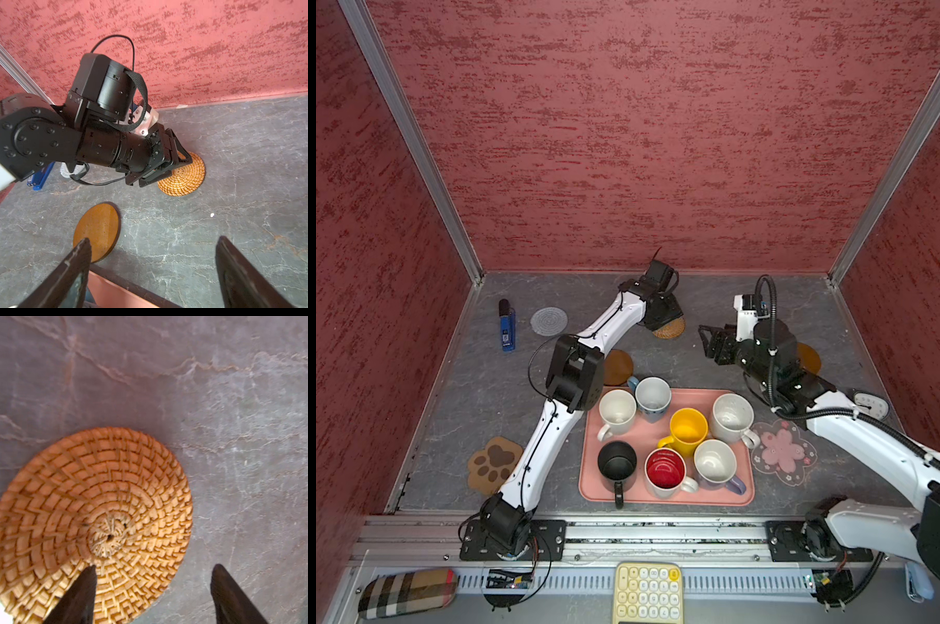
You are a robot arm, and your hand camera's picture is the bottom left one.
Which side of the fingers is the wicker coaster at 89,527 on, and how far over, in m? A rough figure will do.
left by 0.03 metres

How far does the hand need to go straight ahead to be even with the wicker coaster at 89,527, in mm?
18 millimetres

